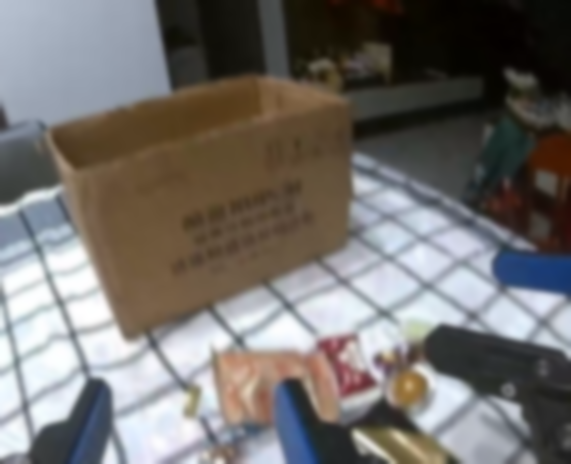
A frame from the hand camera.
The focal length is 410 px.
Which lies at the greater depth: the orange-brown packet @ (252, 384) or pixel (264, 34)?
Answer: pixel (264, 34)
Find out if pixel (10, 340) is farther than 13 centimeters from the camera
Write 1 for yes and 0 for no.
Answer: 1
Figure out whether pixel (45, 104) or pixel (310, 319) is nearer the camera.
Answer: pixel (310, 319)
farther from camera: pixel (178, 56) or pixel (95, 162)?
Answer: pixel (178, 56)
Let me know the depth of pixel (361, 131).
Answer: 279.6 centimeters
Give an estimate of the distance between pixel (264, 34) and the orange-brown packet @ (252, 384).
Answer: 281.6 centimeters
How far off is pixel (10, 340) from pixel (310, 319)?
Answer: 27.4 centimeters
